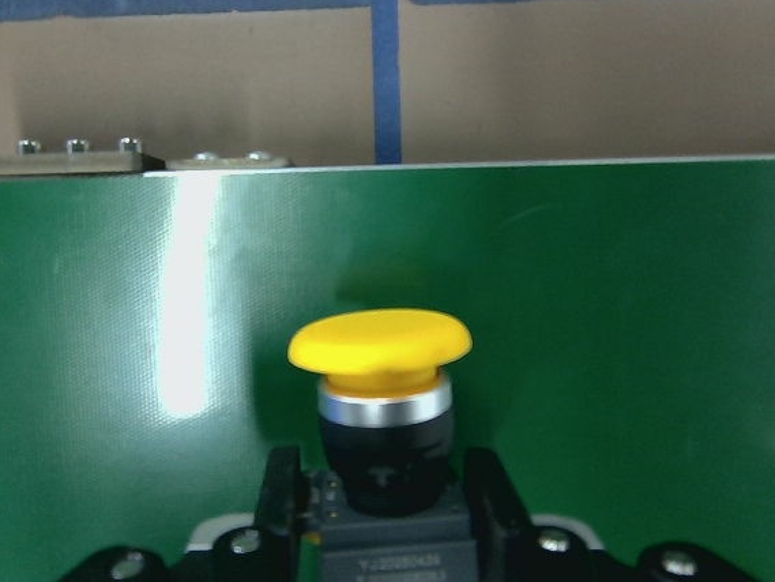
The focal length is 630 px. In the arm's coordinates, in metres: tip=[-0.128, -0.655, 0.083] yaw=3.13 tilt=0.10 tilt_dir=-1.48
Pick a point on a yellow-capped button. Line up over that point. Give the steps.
Yellow-capped button: pixel (373, 353)
Where the gripper would land: (391, 484)
Error right in the picture: about -0.004 m
Error up in the picture: about 0.037 m
Picture right, in the arm's axes = (cos(yaw), sin(yaw)) = (cos(3.13), sin(3.13)) = (-1.000, 0.012)
Picture up, in the arm's axes = (-sin(yaw), cos(yaw)) = (-0.012, -1.000)
Move = error right * picture right + error up * picture up = -0.004 * (-1.000, 0.012) + 0.037 * (-0.012, -1.000) = (0.004, -0.037) m
New position = tip + move = (-0.128, -0.655) + (0.004, -0.037) = (-0.124, -0.692) m
Length of the move = sqrt(0.004^2 + (-0.037)^2) = 0.037 m
Lined up before the move (within 0.02 m)? 0.037 >= 0.02, so no
